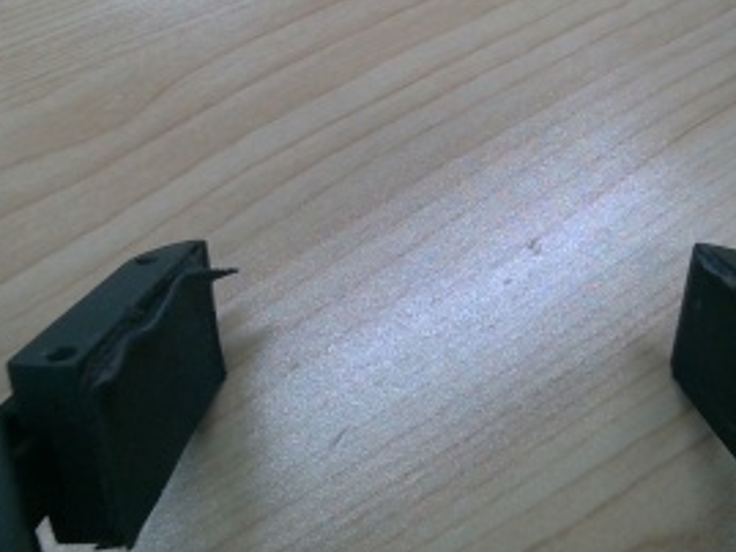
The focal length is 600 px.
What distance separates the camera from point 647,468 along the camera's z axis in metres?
0.094

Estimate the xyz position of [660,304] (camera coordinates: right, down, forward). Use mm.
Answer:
(54, 5, 106)

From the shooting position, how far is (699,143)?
4.78 inches

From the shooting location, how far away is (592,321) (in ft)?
0.346

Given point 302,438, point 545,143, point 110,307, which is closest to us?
point 110,307

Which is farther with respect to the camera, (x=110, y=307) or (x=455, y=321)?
(x=455, y=321)

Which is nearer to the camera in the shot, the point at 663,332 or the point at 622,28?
the point at 663,332

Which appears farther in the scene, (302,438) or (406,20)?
(406,20)

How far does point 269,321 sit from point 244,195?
2.8 cm

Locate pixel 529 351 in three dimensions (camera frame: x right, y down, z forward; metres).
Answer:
(0.029, 0.013, 0.104)

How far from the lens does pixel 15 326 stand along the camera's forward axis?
0.362 ft

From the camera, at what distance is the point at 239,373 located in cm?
10.4

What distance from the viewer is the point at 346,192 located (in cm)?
12.0

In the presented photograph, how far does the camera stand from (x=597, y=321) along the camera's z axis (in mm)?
105

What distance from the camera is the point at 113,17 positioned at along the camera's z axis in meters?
0.143

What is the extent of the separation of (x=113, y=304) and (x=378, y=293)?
49 millimetres

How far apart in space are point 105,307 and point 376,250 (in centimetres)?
5.3

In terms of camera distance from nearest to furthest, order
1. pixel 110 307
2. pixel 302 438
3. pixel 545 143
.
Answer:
pixel 110 307 → pixel 302 438 → pixel 545 143

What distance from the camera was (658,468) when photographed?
94mm

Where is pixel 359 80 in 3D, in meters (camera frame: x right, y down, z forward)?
(-0.002, -0.043, 0.132)

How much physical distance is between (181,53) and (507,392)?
0.338 ft

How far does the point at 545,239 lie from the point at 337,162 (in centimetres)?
4.5

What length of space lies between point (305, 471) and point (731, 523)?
0.069 meters
